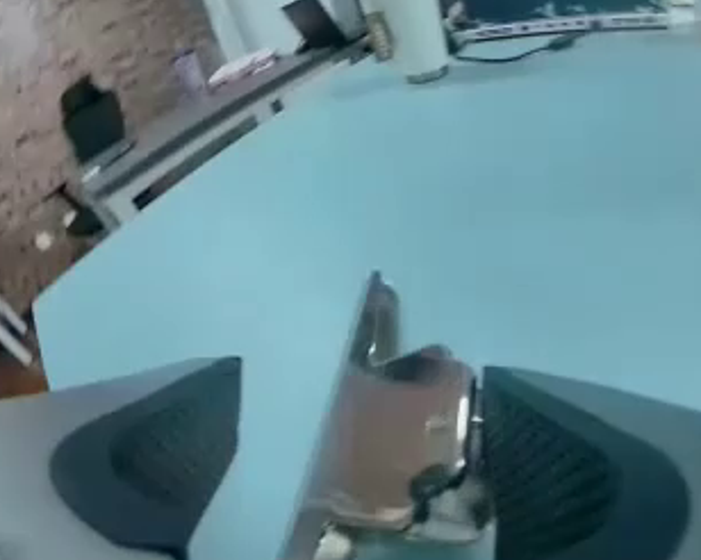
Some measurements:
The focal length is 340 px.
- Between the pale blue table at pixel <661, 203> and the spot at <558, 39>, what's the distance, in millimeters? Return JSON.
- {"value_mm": 387}
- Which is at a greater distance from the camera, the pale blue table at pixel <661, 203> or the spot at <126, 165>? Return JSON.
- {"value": "spot at <126, 165>"}
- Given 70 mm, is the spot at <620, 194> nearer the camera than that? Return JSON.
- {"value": false}
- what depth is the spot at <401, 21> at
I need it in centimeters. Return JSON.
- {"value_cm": 35.9}
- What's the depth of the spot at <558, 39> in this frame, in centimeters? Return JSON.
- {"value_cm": 36.4}
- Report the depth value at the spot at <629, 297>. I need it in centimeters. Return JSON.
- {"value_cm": 13.6}
